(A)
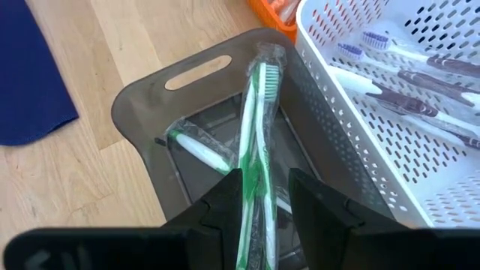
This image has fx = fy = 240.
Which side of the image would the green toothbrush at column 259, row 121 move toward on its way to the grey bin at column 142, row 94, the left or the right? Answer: Left.
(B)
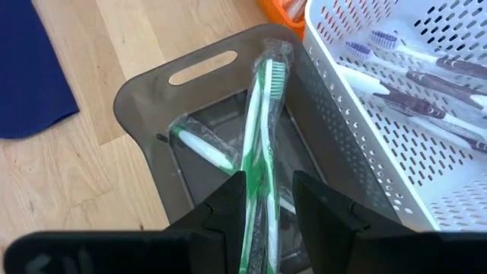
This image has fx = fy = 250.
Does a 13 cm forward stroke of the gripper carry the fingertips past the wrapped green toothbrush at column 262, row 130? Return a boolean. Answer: True
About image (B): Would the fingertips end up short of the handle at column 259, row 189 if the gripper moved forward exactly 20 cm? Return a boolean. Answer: False
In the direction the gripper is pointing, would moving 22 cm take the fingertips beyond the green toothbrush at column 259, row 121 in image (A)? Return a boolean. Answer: True
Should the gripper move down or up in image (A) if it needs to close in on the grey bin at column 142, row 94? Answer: Up.
